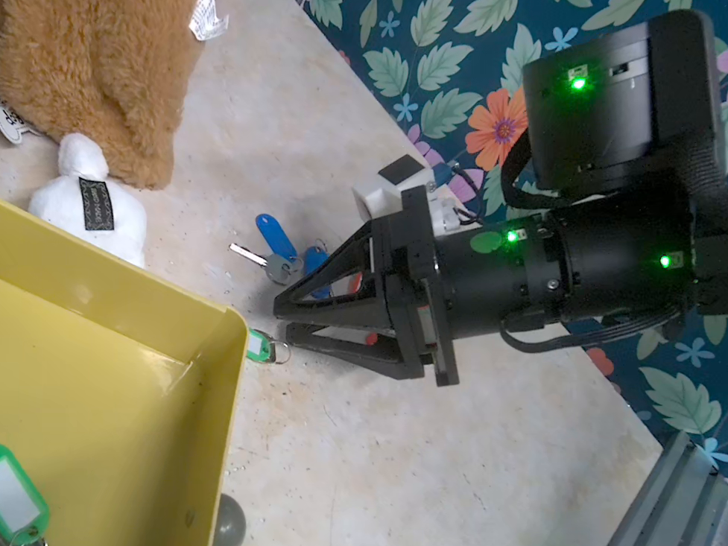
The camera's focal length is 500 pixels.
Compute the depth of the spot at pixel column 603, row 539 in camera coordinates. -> Roughly 449 millimetres.
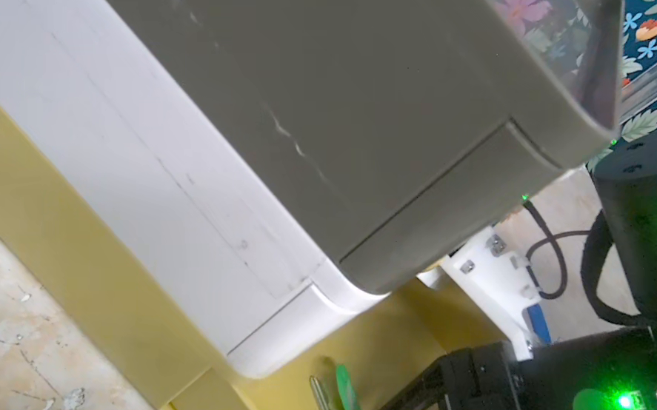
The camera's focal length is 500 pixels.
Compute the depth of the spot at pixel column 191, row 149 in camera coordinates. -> Roughly 145 millimetres.
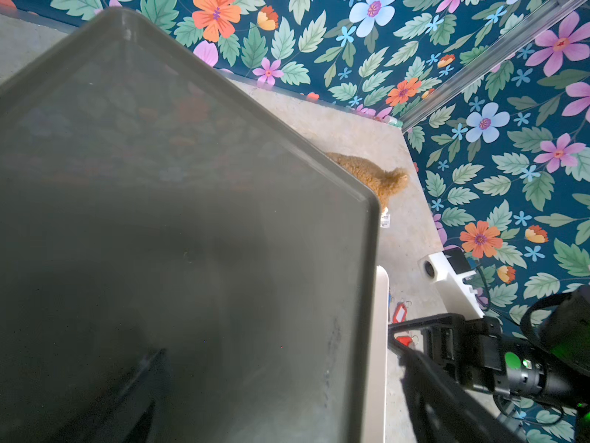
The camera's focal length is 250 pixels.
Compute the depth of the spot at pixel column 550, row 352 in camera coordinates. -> Roughly 238 millimetres.
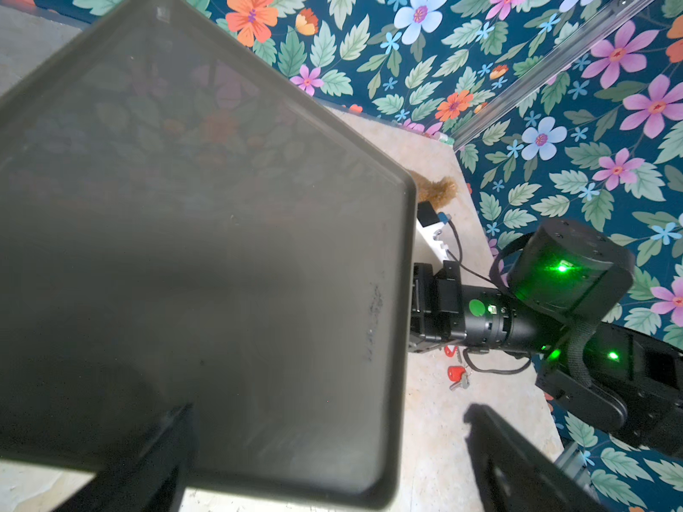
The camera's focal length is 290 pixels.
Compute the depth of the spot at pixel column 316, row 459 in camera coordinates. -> Roughly 124 millimetres.
